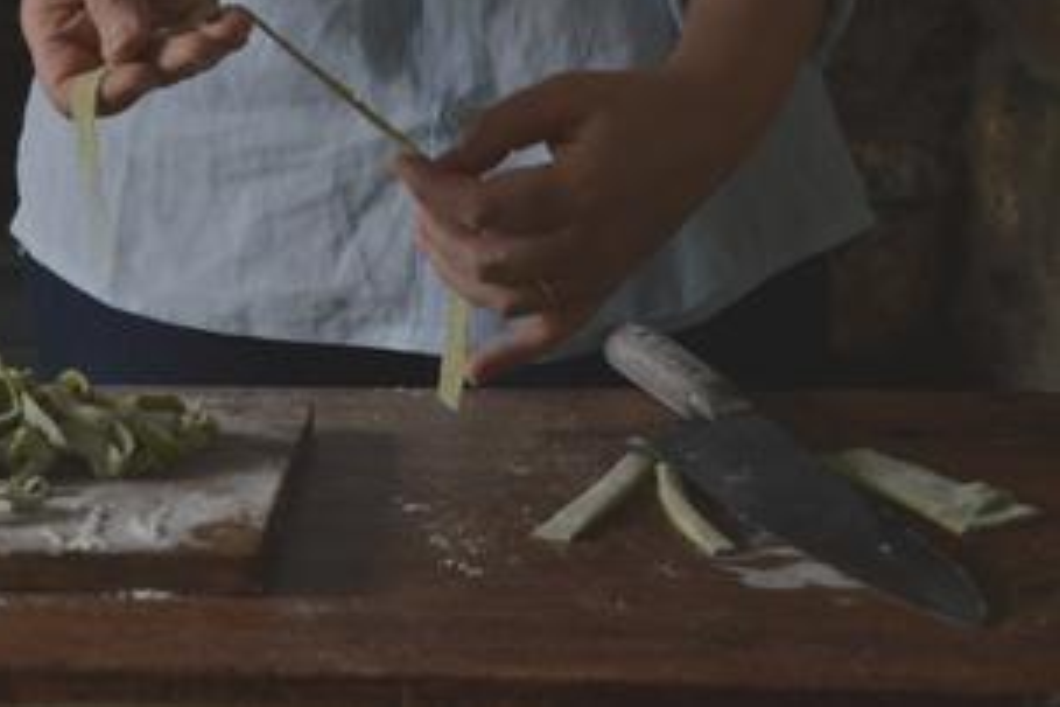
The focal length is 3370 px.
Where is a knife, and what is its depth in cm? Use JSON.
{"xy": [785, 481], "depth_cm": 159.1}
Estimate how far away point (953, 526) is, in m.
1.571
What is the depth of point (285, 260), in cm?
171.5
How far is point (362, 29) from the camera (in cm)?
170.7
